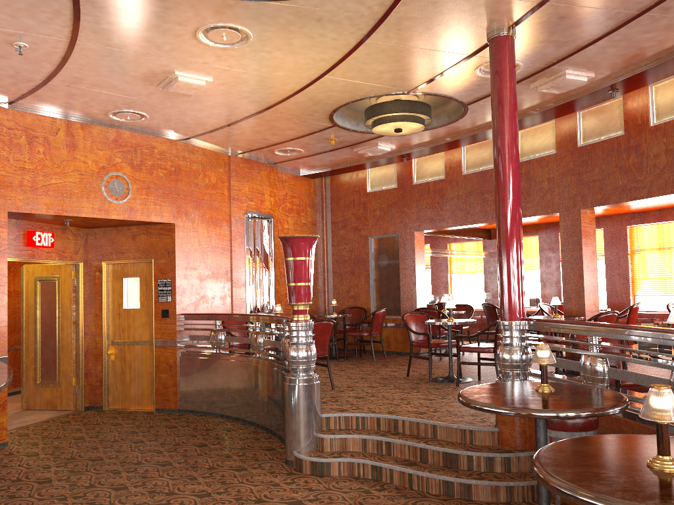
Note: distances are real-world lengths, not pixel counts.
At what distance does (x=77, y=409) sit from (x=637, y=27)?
7.69 m

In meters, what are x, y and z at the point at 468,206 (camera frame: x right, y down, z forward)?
(2.01, -0.83, 8.89)

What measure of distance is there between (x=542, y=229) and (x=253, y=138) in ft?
19.4

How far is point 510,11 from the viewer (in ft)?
14.5

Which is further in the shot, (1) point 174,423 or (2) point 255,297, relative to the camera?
(2) point 255,297

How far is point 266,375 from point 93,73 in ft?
11.4

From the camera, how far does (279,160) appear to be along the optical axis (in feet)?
30.4

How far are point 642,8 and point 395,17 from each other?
1.87 m

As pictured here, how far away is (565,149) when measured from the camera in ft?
24.6

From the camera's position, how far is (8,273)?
9167 millimetres

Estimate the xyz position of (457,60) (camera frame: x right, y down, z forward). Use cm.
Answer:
(111, -184, 535)

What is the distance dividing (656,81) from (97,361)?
24.5 feet

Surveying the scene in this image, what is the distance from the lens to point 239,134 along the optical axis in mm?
7687

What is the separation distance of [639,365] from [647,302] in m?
2.08

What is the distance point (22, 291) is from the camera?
8.01 metres

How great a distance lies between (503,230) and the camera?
183 inches

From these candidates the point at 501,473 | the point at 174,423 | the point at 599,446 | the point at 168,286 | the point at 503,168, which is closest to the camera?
the point at 599,446

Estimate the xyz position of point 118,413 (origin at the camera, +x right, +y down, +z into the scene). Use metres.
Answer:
(-2.82, 1.98, 7.54)

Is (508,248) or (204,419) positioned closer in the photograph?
(508,248)

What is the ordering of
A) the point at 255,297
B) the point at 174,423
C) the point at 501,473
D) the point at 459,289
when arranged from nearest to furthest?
the point at 501,473, the point at 174,423, the point at 255,297, the point at 459,289

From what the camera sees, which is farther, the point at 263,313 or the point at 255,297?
the point at 255,297

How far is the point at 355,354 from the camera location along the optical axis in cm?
960

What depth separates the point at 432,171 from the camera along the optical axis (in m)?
9.48
